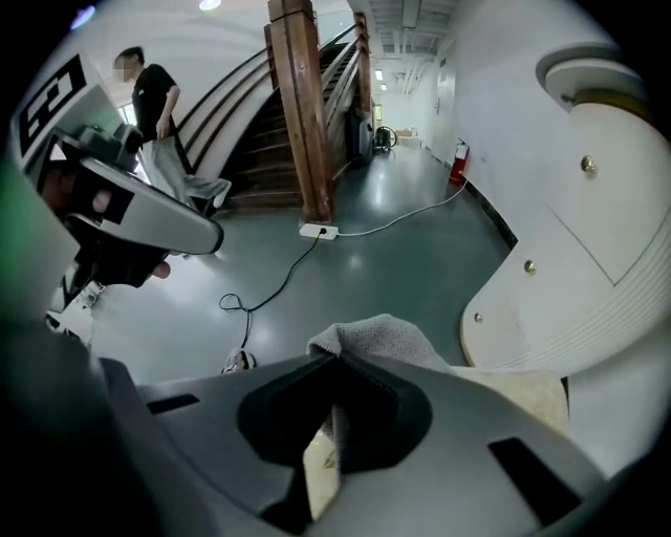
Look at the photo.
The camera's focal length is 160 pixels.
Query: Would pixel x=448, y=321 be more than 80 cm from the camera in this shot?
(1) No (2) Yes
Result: 1
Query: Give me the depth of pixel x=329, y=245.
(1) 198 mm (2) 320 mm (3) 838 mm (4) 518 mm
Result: 3
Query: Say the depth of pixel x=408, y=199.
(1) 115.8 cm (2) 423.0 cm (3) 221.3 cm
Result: 1
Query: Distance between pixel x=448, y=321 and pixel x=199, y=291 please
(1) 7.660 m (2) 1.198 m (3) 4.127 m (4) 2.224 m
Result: 2
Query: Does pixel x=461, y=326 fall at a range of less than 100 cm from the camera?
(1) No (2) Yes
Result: 2
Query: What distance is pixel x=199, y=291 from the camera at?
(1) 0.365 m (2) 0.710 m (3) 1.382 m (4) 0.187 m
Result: 2
